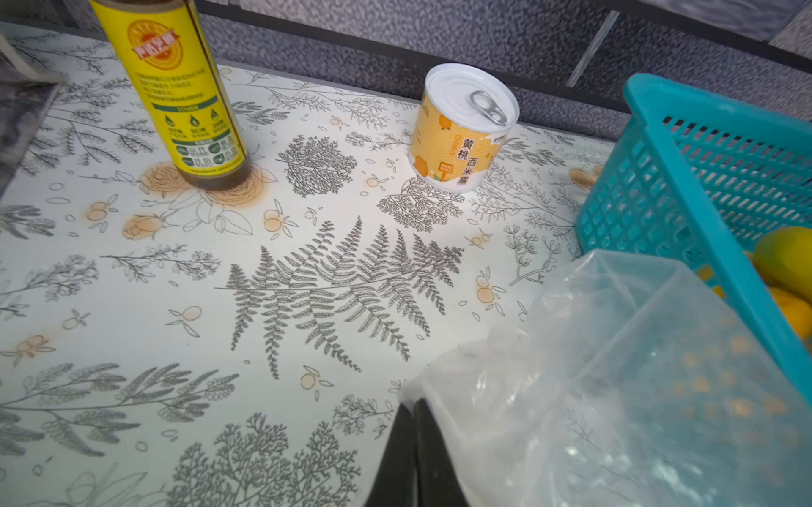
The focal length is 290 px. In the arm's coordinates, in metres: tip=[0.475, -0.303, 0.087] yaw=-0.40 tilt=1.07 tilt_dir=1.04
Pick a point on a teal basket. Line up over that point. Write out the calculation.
Teal basket: at (723, 191)
Going straight down, the gripper lands at: (410, 412)
Error right in the picture ≈ 0.281 m
Error up in the picture ≈ 0.165 m
Picture right, in the arm's axes = (cos(yaw), sin(yaw)) = (cos(-0.40), sin(-0.40)) = (0.921, -0.389)
Picture up, in the arm's axes = (-sin(yaw), cos(yaw)) = (0.389, 0.921)
Move = error right * picture right + error up * picture up = 0.281 * (0.921, -0.389) + 0.165 * (0.389, 0.921) = (0.323, 0.043) m
Target = tip + move = (0.475, -0.303) + (0.323, 0.043) = (0.798, -0.260) m
Distance to move = sqrt(0.323^2 + 0.043^2) = 0.326 m
Lined up to begin with (within 0.02 m)? 0.326 >= 0.02, so no
